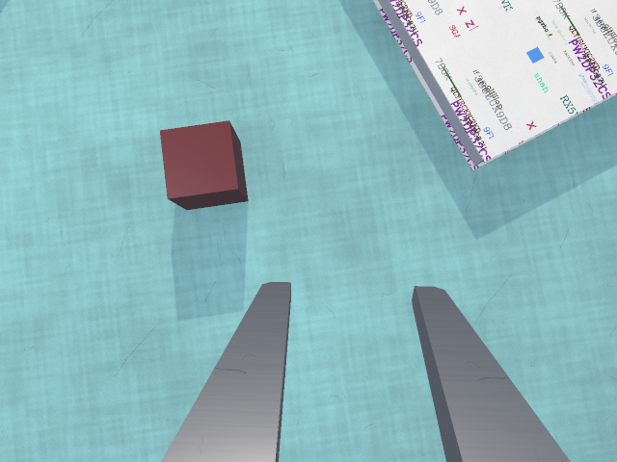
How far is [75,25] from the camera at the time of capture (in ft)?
0.78

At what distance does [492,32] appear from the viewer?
21.5cm

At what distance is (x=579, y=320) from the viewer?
0.718ft

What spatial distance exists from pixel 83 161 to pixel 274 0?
12.6 centimetres

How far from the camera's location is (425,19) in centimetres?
21.6

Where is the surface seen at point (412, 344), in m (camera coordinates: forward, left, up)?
(0.218, -0.049, -0.053)

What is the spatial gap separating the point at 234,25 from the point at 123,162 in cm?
8.9

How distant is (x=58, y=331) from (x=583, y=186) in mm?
261

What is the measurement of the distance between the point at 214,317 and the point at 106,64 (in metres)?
0.14

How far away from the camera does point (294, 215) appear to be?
0.742 ft

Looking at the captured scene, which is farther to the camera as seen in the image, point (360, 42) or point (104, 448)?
point (360, 42)

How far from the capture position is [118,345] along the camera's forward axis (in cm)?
22.0

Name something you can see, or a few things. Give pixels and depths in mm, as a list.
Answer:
- block (203, 166): 198 mm

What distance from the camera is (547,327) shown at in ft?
0.72

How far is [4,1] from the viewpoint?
240 millimetres

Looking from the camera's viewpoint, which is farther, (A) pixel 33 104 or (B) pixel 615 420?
(A) pixel 33 104

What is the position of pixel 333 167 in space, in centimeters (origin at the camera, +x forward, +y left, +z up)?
(22.8, -1.2, 3.1)
